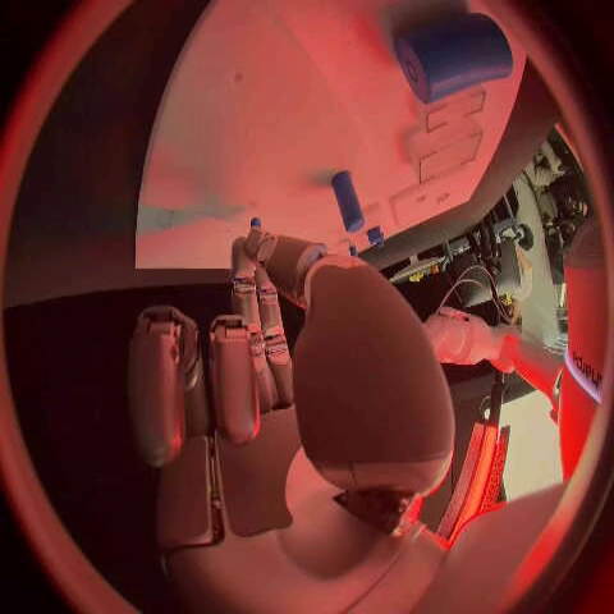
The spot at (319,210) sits 17.8 centimeters from the camera.
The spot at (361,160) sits 12.1 centimeters from the camera.
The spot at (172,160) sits 6.9 centimeters from the camera.
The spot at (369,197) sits 17.4 centimeters from the camera.
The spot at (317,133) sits 9.1 centimeters from the camera.
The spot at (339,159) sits 11.6 centimeters from the camera.
